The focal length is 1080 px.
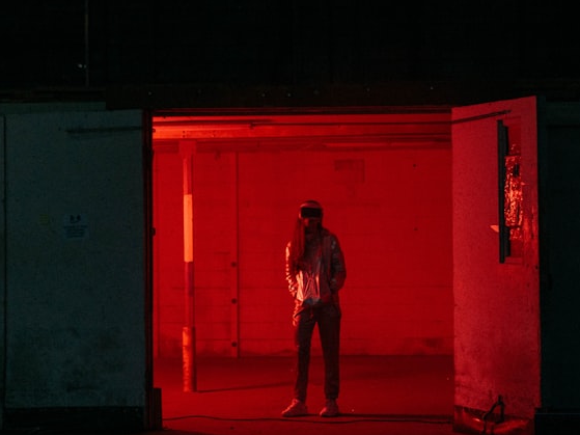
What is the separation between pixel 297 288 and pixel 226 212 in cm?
468

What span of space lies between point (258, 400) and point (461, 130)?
3.52 metres

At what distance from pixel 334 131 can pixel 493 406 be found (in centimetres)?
469

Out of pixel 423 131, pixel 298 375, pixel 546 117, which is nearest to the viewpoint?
pixel 546 117

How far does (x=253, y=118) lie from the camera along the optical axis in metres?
10.4

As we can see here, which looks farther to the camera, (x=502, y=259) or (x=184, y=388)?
(x=184, y=388)

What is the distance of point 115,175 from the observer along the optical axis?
907cm

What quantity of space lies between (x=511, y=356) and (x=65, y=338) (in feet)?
12.1

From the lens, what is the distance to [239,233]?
14.4 metres

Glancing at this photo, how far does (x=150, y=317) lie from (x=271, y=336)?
5.26 m

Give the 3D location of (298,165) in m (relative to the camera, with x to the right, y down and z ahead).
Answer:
(0.11, -0.69, 14.40)

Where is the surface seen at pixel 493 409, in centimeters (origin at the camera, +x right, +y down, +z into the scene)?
(163, 153, 853)

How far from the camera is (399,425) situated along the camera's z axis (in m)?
9.24

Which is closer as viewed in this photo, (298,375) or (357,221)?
(298,375)

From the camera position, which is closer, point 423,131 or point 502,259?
point 502,259

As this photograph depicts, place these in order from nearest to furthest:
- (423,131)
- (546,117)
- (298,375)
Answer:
1. (546,117)
2. (298,375)
3. (423,131)

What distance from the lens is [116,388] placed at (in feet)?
29.5

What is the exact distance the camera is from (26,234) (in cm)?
913

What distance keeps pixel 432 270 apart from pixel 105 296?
626 cm

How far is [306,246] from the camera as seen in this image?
9886 millimetres

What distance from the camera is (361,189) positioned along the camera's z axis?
14.4m

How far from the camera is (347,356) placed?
14.3 m

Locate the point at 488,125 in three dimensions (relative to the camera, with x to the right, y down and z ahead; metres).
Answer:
(1.61, -0.75, 8.71)
